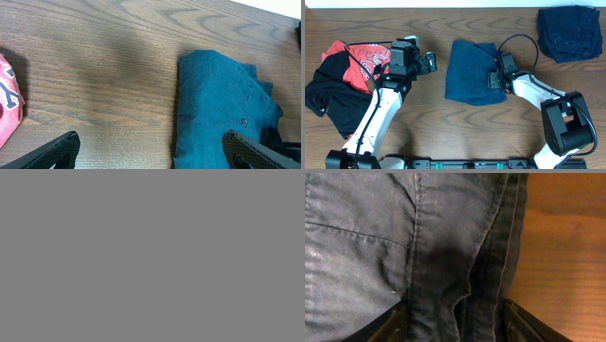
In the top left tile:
lateral correction for the red shirt at 9,108	Left
fingertip approach offset of the red shirt at 9,108	8.5 cm
